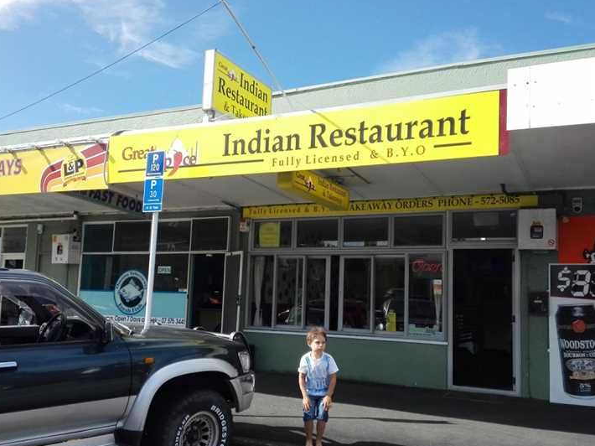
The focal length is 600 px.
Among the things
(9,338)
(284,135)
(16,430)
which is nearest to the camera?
(16,430)

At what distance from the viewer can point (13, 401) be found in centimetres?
439

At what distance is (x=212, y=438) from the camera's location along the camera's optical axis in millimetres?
5581

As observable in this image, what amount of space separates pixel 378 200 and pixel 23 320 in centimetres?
676

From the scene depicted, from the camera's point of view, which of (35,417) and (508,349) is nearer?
(35,417)

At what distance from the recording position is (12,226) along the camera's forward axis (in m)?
15.8

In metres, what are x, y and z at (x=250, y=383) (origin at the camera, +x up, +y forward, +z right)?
(-1.63, 6.07, -0.47)

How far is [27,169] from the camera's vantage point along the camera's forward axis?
10.4 meters

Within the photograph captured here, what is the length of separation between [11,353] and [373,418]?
4.93 metres

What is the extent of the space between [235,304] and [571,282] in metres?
6.16

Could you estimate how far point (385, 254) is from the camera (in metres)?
10.9

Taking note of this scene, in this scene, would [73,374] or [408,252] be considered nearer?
[73,374]

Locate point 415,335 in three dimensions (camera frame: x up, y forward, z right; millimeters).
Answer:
(-1959, 10469, 2046)

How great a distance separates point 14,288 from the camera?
16.0 feet

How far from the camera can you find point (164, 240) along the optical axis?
13252 millimetres

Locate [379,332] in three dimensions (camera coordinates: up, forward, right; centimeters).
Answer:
(-197, 1083, 147)

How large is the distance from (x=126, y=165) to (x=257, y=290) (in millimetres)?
4074

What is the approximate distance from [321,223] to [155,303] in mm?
4241

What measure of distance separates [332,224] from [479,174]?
11.5ft

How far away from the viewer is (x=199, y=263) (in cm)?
1275

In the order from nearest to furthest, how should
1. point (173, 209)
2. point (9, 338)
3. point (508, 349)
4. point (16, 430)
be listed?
point (16, 430) → point (9, 338) → point (508, 349) → point (173, 209)

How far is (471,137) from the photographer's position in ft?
22.9
